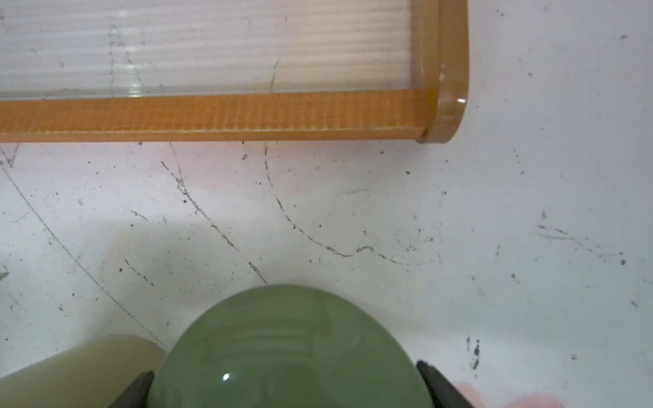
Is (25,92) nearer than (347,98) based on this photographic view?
No

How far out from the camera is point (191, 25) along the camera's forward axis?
0.17 m

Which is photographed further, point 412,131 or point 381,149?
point 381,149

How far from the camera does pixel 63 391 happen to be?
100 mm

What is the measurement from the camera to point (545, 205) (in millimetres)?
165

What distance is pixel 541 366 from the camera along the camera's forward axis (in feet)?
0.52

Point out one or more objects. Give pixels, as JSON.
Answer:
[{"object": "held canister", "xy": [285, 395]}]

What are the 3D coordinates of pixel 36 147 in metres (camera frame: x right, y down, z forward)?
(-0.172, -0.031, 0.165)

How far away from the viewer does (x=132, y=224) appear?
6.35 inches

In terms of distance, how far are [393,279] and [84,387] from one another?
5.45 inches

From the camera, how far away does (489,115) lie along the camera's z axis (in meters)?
0.17

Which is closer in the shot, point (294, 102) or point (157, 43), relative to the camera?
point (294, 102)

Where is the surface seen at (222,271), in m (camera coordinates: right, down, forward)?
(-0.056, 0.033, 0.160)

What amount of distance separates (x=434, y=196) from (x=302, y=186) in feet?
0.21

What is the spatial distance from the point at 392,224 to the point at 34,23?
0.785ft

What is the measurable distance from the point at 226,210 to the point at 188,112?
1.96 inches

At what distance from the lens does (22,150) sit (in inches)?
6.48

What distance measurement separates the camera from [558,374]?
0.16m
